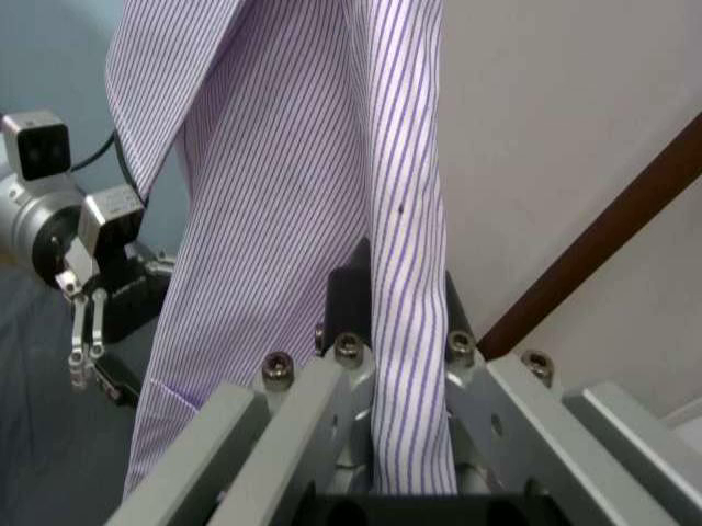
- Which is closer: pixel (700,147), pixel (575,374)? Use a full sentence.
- Of pixel (700,147) and pixel (575,374), the camera is closer to pixel (700,147).
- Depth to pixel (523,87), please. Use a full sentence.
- Seen from the camera, pixel (523,87) lies at a depth of 58.7 centimeters.
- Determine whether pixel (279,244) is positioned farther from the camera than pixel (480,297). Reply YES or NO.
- NO
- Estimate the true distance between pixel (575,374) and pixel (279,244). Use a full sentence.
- The direct distance between pixel (575,374) and pixel (279,244) works out to 84.5 centimeters.
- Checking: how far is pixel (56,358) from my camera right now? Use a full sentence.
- The camera sees pixel (56,358) at a depth of 66.9 centimeters.
